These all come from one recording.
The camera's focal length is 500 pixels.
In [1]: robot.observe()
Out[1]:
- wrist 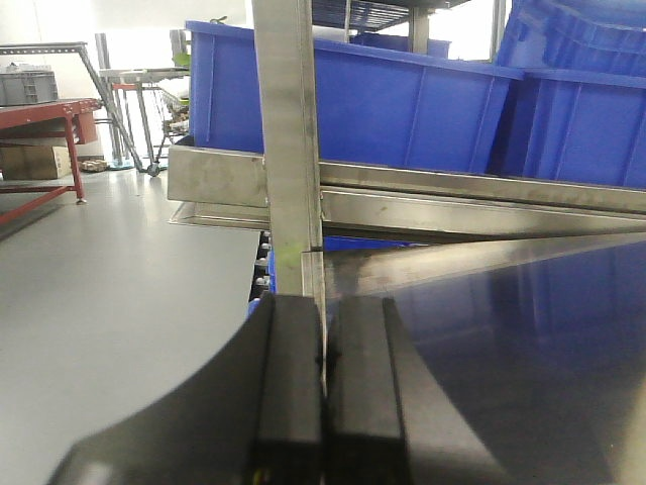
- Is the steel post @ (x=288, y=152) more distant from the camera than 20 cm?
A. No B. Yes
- B
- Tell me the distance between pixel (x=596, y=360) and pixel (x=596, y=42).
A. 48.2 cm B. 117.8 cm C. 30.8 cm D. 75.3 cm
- A
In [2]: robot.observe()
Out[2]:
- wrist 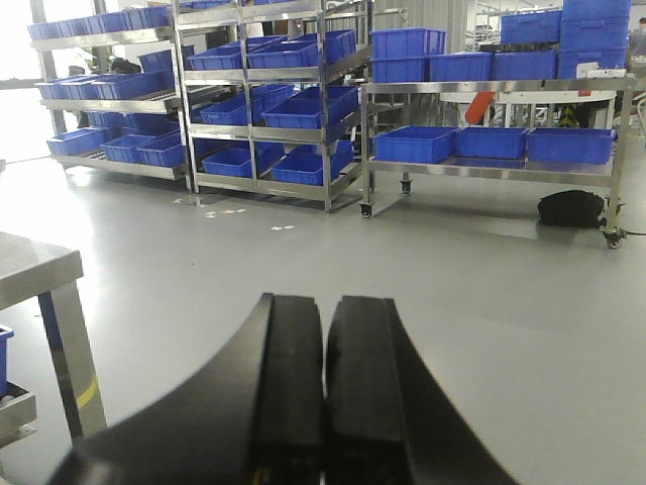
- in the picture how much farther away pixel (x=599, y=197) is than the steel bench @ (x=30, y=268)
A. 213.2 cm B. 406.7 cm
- A
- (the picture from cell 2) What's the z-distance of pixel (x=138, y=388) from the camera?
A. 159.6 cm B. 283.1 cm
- A
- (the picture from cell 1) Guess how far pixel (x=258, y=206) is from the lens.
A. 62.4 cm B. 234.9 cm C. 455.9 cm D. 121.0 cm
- A
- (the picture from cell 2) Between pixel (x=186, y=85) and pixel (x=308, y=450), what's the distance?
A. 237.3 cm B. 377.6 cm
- B
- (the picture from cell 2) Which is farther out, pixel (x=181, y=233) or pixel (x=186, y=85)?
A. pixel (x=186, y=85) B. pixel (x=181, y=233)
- A
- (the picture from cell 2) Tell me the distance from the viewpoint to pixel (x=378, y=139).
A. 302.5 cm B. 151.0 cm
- A
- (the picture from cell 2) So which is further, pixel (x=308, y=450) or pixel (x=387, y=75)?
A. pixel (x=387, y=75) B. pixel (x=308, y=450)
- A
